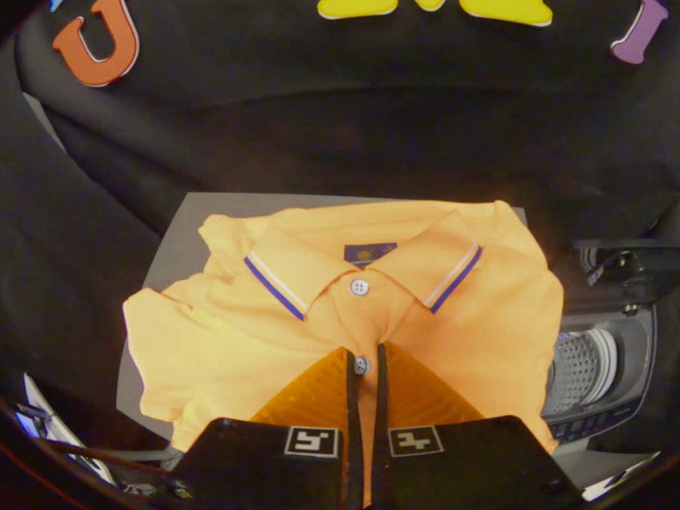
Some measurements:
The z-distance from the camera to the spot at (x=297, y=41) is 12.8 inches.
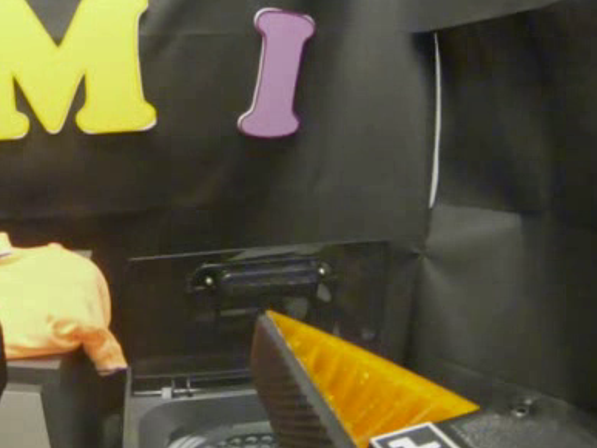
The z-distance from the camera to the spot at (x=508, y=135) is 34.9 inches.
